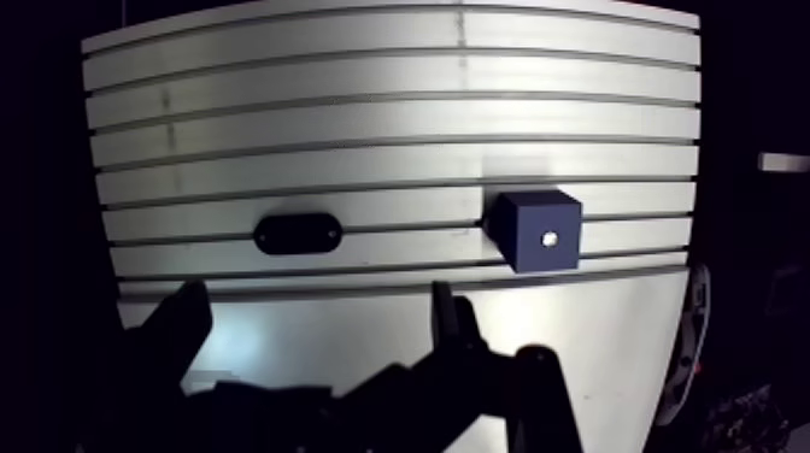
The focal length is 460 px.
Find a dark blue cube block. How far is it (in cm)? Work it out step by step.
Location: (533, 225)
Edge pixels: (532, 191), (535, 271)
Span in the image = sqrt((535 - 532)^2 + (271 - 191)^2) = 80 px
Actual span ≈ 8.9 cm
Depth = focal length * actual span / span in the image = 460 * 8.9 / 80 = 51.2 cm
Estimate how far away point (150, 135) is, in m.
0.49
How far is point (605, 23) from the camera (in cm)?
46.8
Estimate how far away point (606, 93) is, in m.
0.49
